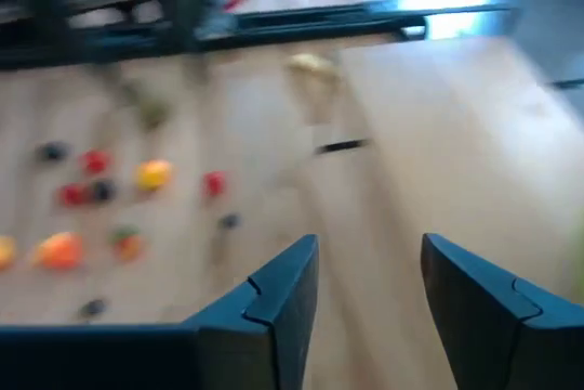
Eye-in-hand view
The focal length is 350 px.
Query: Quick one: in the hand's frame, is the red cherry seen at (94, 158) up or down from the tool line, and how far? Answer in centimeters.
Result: down by 5.1
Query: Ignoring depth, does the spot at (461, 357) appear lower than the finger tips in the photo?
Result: yes
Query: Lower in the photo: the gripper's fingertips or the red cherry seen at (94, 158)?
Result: the gripper's fingertips
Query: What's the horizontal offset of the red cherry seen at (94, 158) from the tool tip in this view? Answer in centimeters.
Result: left by 30.3
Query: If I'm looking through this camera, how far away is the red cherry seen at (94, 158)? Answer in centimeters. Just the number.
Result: 41.1
